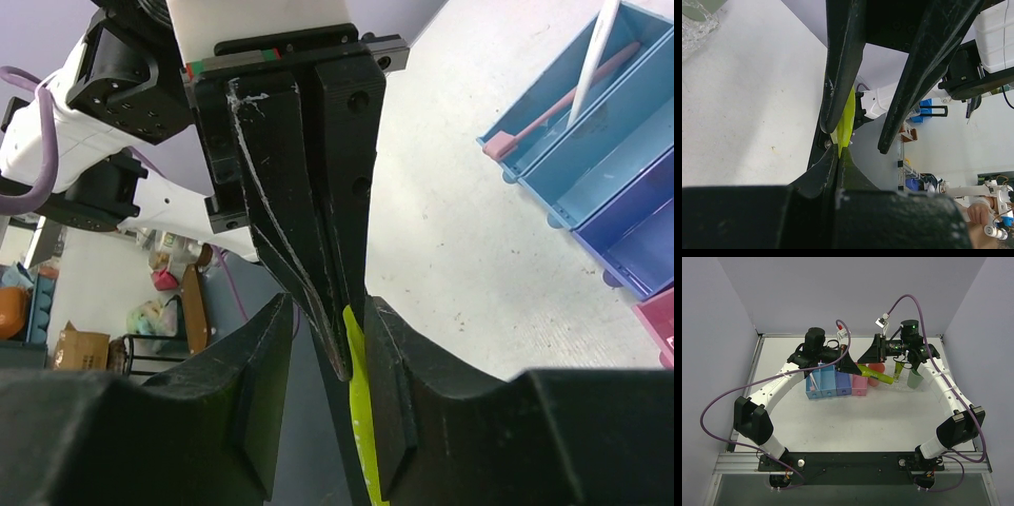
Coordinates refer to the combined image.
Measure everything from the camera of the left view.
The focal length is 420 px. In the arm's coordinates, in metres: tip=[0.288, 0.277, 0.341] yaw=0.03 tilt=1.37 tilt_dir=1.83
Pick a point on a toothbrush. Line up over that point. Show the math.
Toothbrush: at (602, 42)
Going straight down, the gripper lands at: (358, 311)
Offset right in the picture ≈ 0.071 m
Offset up in the picture ≈ 0.280 m
Picture right, in the arm's axes = (cos(yaw), sin(yaw)) = (cos(0.03), sin(0.03)) = (1.000, 0.030)
Picture up, in the arm's axes = (-sin(yaw), cos(yaw)) = (-0.030, 1.000)
Move = offset right * picture right + offset up * picture up = 0.071 * (1.000, 0.030) + 0.280 * (-0.030, 1.000) = (0.063, 0.282) m
Goal = tip + move = (0.288, 0.277) + (0.063, 0.282) = (0.351, 0.559) m
Distance to move = sqrt(0.063^2 + 0.282^2) = 0.289 m
Lined up before the move (within 0.02 m)? 0.289 >= 0.02, so no
